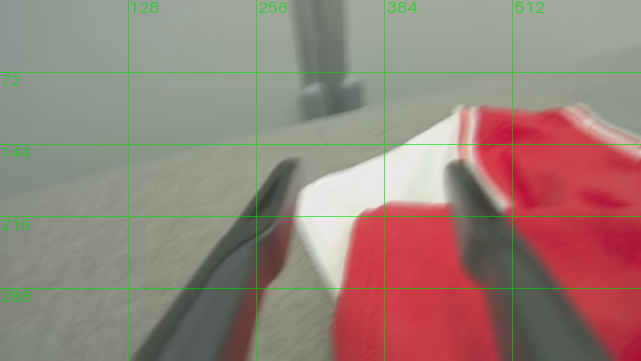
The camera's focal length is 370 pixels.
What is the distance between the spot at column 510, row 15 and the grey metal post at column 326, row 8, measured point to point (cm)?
~33.5 cm

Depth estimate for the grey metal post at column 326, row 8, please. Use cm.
~49.2 cm

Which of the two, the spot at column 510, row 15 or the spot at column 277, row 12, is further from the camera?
The spot at column 510, row 15

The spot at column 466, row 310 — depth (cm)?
~15.5 cm

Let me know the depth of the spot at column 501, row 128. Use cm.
~22.9 cm

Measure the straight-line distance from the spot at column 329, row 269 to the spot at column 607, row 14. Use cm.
~80.8 cm

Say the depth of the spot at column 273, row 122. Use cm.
~59.0 cm

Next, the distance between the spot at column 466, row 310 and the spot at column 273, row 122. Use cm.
~48.0 cm

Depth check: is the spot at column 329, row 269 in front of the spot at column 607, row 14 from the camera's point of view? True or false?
True

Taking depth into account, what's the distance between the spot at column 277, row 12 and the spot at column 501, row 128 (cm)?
~36.1 cm

